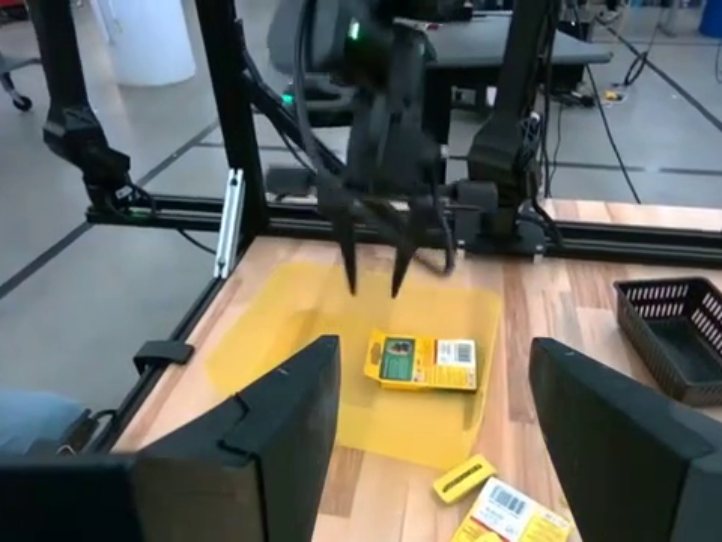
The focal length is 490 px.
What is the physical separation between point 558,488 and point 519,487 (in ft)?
0.109

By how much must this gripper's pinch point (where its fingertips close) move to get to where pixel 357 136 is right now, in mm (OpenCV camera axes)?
(-19, -121, 264)

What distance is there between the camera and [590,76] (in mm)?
3994

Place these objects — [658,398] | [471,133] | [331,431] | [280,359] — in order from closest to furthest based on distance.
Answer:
[658,398] < [331,431] < [280,359] < [471,133]

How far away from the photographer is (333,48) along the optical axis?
1.021 feet

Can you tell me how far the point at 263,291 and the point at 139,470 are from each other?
60.7cm

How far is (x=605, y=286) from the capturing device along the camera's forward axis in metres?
0.620

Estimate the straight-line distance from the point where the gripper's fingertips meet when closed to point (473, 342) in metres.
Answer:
0.441

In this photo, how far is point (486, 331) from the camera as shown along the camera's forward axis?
1.844ft

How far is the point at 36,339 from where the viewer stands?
5.746 feet

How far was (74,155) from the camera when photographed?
714 mm

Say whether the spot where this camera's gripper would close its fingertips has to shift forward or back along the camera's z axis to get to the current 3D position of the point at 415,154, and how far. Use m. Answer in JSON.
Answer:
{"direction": "forward", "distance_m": 0.270}

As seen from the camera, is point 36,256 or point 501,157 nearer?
point 501,157

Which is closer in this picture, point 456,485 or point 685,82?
point 456,485

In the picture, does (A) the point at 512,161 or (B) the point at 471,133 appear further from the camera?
(B) the point at 471,133

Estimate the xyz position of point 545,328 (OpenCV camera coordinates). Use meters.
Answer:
(0.216, 0.068, 0.560)

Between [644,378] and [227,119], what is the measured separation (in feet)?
1.921

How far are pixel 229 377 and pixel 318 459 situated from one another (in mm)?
461

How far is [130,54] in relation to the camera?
13.112ft

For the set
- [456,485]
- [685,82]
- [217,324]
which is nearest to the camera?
[456,485]

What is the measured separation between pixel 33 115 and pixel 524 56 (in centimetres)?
415.4

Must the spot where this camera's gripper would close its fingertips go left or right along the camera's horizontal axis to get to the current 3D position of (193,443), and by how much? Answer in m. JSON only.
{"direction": "left", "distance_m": 0.038}

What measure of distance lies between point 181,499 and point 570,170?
122.14 inches

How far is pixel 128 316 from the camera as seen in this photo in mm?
1831

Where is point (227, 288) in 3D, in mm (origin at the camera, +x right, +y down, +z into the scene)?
(-173, 23, 650)

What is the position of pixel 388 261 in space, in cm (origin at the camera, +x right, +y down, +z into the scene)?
(4.0, -1.3, 68.0)

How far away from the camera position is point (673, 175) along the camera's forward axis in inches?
107.25
